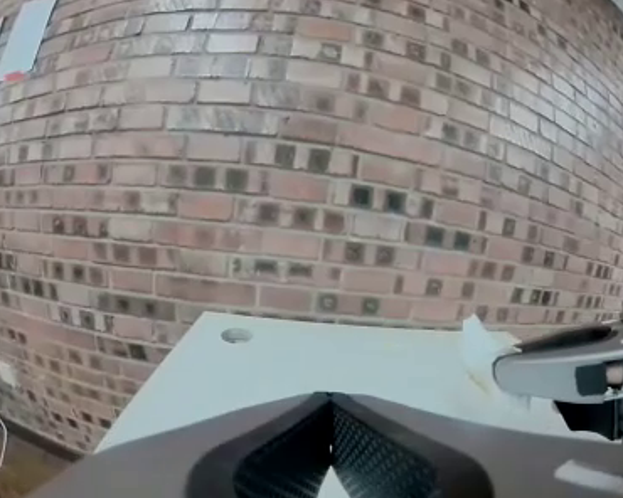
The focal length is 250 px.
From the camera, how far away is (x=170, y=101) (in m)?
0.470

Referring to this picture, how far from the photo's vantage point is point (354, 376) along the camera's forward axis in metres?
0.364

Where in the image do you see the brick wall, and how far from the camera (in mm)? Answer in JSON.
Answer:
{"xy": [295, 143], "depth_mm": 501}

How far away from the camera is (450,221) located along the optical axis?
541 millimetres

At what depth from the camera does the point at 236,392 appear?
0.296 m

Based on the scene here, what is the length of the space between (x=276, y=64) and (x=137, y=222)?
0.448m

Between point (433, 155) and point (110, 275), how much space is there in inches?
30.95

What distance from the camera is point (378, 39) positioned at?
475 mm

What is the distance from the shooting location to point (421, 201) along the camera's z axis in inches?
20.91

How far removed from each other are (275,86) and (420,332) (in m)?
0.633

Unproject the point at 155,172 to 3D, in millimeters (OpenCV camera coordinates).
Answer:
(-329, -165, 489)

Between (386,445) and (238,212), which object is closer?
(386,445)

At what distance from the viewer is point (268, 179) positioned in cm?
50.7

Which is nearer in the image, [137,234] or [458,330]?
[137,234]

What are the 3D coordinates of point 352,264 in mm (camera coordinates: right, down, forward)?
(89, 34, 542)

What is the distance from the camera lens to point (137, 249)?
0.507 metres

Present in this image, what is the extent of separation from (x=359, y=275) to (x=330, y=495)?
42.2cm

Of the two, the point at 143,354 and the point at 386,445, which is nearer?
the point at 386,445
